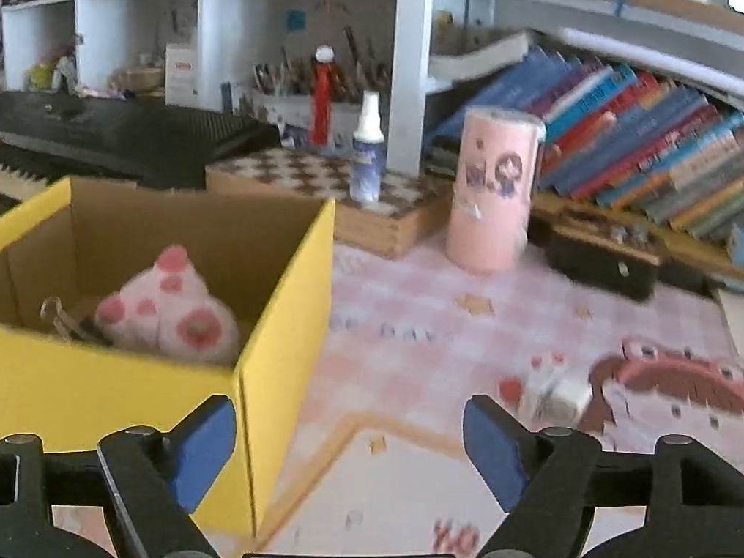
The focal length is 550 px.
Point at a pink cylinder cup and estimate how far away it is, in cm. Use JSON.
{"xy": [491, 192], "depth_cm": 52.1}
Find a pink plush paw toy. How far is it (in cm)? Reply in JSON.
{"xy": [160, 313], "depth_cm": 35.0}
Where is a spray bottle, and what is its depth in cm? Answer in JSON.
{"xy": [367, 151], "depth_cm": 56.5}
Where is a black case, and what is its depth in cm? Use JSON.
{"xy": [608, 250], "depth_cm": 52.4}
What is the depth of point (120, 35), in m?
1.11
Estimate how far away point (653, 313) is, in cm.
50.5
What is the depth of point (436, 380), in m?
0.40
